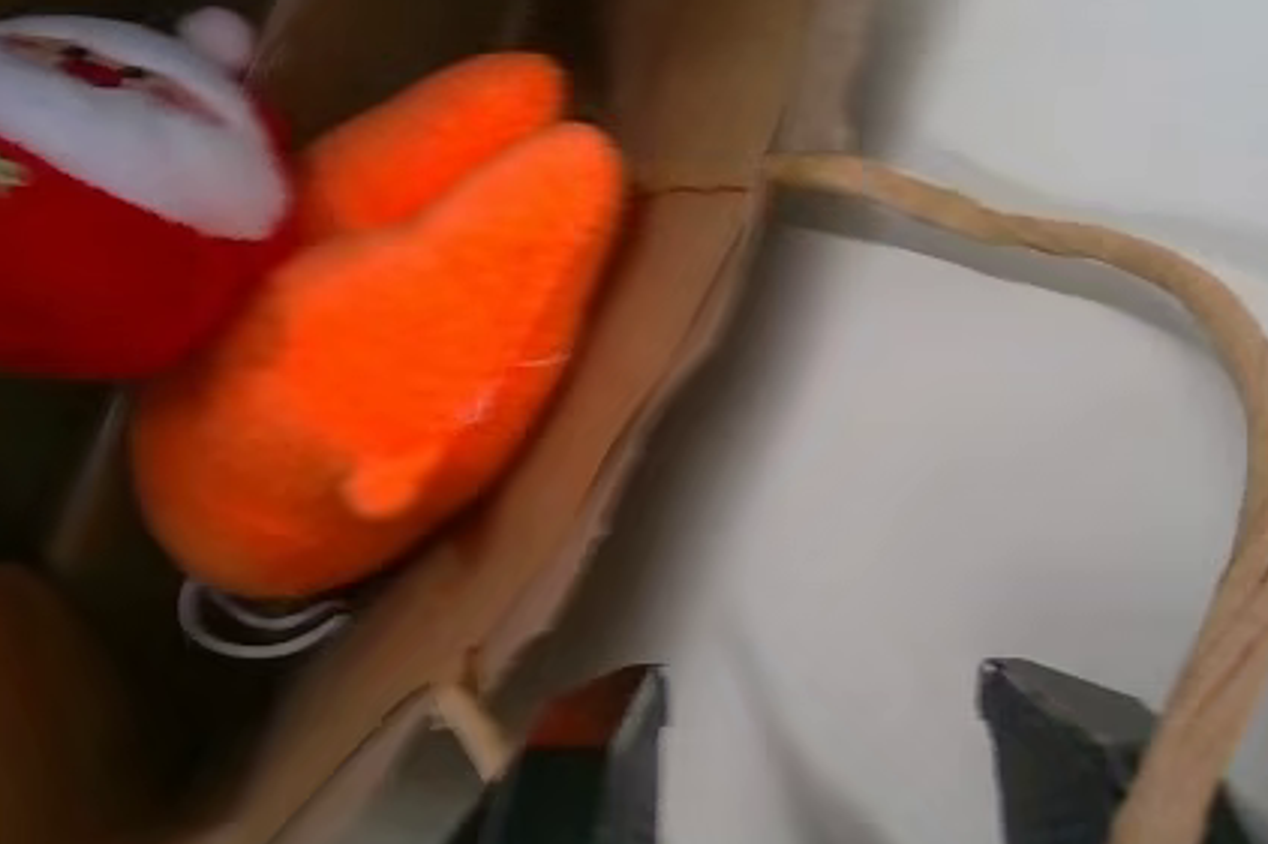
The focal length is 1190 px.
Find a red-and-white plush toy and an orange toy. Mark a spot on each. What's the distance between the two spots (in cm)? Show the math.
Red-and-white plush toy: pixel (61, 190), depth ≈ 15.7 cm
Orange toy: pixel (383, 379), depth ≈ 16.3 cm
Offset across the image ≈ 4.8 cm
Depth offset = 16.3 - 15.7 = 0.6 cm
Straight-line distance = √(offset across the image² + depth offset²) = √(4.8² + 0.6²) = 4.8 cm
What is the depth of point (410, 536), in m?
0.175
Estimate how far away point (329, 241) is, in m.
0.172
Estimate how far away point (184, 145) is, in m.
0.165
